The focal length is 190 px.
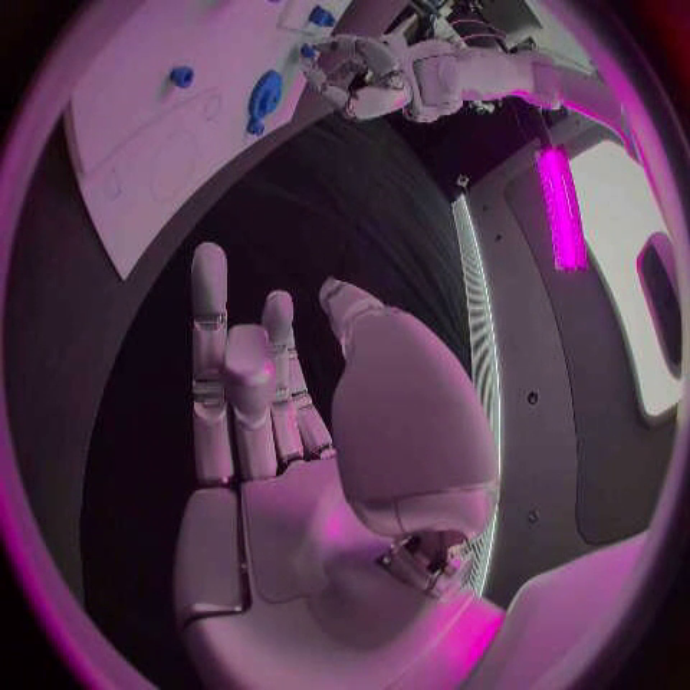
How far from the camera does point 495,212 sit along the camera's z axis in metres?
1.850

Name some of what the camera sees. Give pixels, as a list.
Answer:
- board (160, 117)

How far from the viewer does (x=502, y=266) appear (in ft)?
5.433
